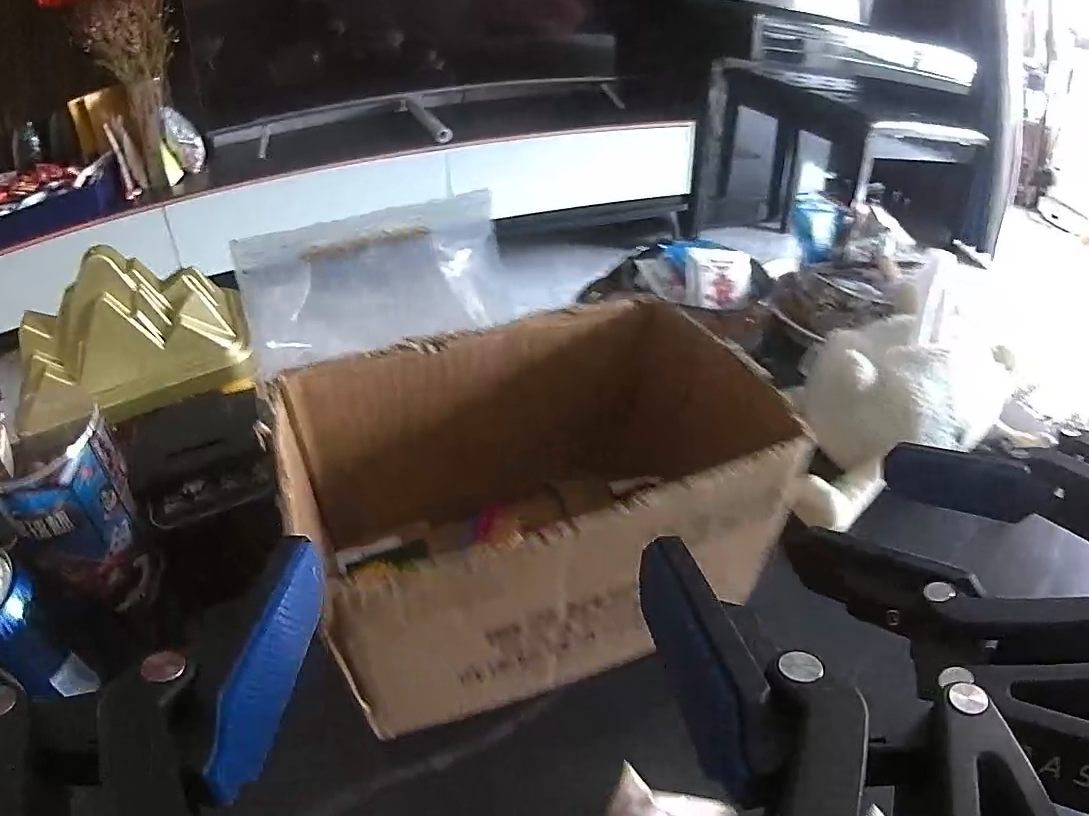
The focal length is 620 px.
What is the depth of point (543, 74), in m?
1.537
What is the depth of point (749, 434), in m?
0.304
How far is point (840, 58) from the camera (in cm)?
128.2
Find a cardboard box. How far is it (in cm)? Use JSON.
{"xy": [435, 429], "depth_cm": 36.5}
